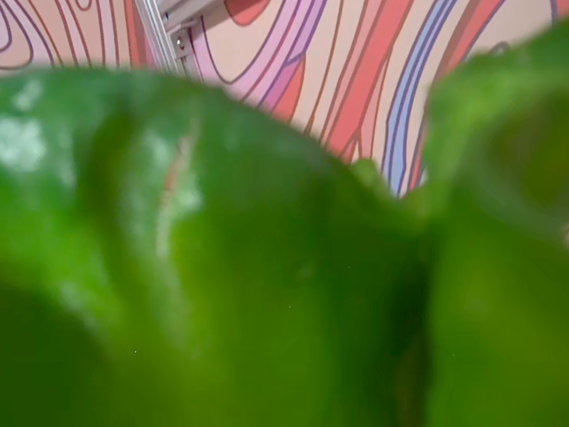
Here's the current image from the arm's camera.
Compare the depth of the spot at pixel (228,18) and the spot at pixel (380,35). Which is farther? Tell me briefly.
the spot at pixel (228,18)
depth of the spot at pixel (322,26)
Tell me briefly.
0.578 m.
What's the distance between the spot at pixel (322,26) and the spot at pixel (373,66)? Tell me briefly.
That's roughly 0.068 m.
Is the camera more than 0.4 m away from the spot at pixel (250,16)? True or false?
True.
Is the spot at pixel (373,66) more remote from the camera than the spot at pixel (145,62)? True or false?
False.
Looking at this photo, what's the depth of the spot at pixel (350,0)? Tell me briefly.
Close to 0.551 m.
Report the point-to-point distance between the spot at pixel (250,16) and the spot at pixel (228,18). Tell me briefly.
Around 0.034 m.
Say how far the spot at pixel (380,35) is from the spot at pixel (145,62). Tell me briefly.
Looks like 0.300 m.
